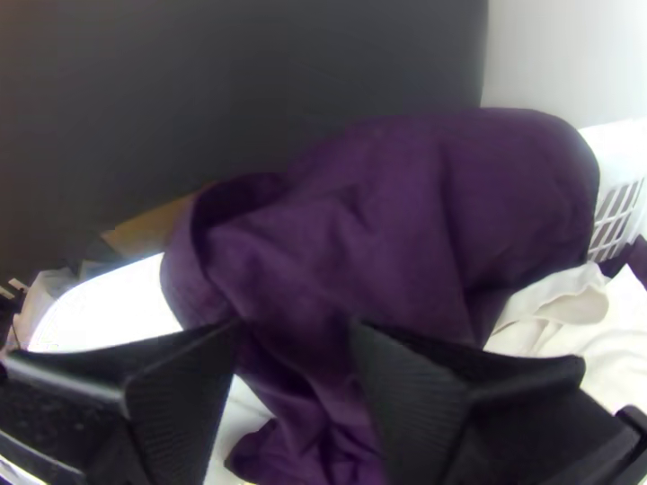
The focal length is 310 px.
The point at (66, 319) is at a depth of 12.5cm.
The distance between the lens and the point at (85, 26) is 30.1cm.
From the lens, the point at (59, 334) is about 12.1cm away.
